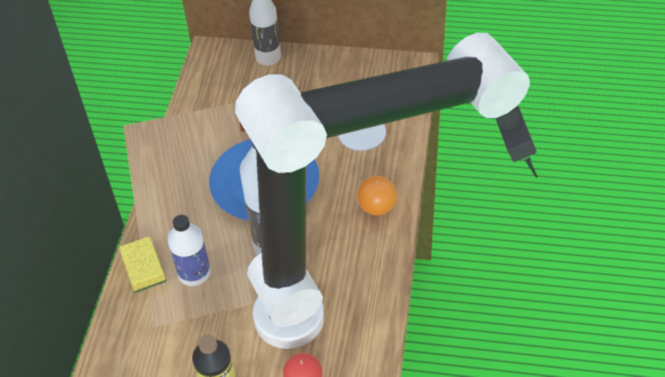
farthest of point (x=350, y=87) and the sponge @ (x=142, y=264):
the sponge @ (x=142, y=264)
farthest of point (x=340, y=313) and point (x=451, y=77):
point (x=340, y=313)
farthest of point (x=78, y=59) and the bottle @ (x=188, y=251):
point (x=78, y=59)
point (x=317, y=370) distance from lens:
1.7 m
deeper of point (x=485, y=53) and point (x=171, y=298):
point (x=171, y=298)
true distance point (x=340, y=313) to the bottle @ (x=188, y=251):
0.3 m
line length point (x=78, y=59) to the sponge @ (x=142, y=264):
1.8 m
3D dist point (x=350, y=87) to point (x=317, y=370):
0.5 m
